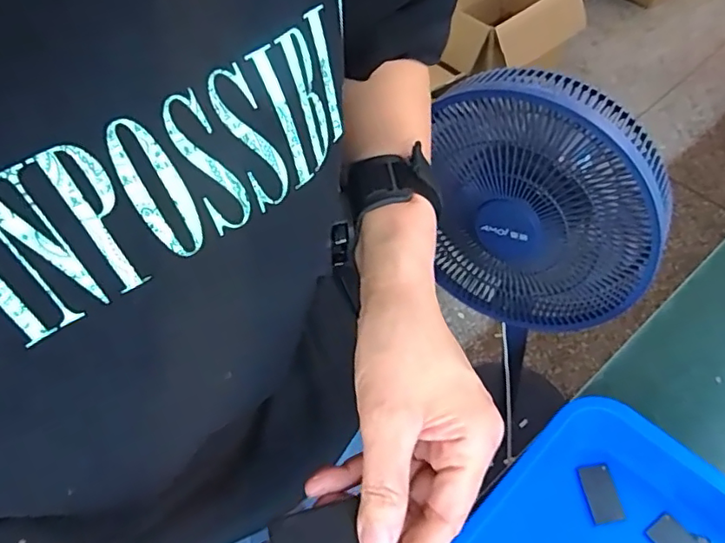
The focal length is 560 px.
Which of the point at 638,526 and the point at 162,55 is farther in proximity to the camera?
the point at 638,526

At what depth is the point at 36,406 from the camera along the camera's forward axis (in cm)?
22.5

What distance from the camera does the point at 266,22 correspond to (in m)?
0.220

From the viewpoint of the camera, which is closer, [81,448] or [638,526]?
[81,448]

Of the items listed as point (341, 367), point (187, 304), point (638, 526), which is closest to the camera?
point (187, 304)

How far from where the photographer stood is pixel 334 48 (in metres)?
0.252

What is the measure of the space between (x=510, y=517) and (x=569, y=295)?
0.254 metres

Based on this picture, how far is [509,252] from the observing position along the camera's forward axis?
61.0 cm

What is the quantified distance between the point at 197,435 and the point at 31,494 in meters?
0.066

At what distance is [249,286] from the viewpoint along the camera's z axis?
0.263 m

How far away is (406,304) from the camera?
270 millimetres

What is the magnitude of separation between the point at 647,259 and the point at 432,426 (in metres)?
0.385

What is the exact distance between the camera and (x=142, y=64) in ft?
0.640

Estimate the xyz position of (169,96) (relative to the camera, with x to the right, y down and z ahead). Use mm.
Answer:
(-68, -62, 205)

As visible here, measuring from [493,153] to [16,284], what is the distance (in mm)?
465

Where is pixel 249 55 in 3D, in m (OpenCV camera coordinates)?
(-0.043, -0.083, 0.219)

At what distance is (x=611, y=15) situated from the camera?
6.193 ft

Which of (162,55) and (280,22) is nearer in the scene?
(162,55)

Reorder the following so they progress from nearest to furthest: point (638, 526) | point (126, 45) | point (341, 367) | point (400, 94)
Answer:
point (126, 45) → point (400, 94) → point (341, 367) → point (638, 526)

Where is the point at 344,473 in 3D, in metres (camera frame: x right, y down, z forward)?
(-0.008, 0.098, 0.275)

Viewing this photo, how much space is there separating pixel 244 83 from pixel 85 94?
0.057 m

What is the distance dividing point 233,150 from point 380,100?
141 millimetres

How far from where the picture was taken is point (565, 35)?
1.551 metres
